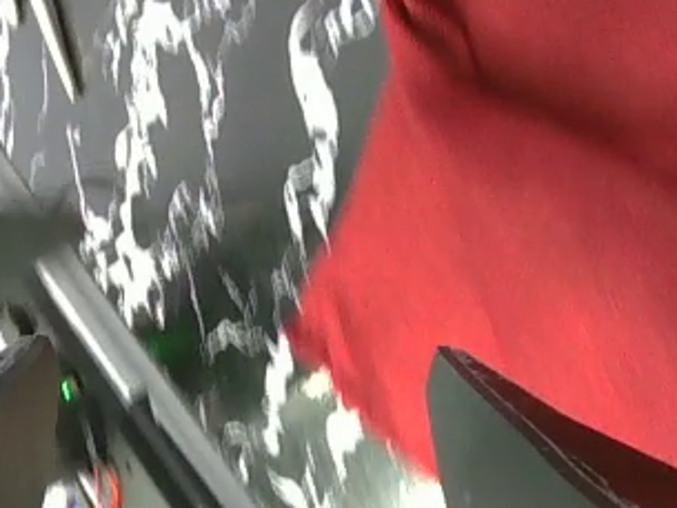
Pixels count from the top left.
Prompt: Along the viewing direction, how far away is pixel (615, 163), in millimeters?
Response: 184 millimeters

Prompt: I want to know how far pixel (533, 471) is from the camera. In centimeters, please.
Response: 9.5 centimeters

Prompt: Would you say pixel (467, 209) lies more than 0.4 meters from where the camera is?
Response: No

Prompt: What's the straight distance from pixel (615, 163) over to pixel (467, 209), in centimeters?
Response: 4.4 centimeters

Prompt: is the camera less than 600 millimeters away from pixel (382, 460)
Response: Yes

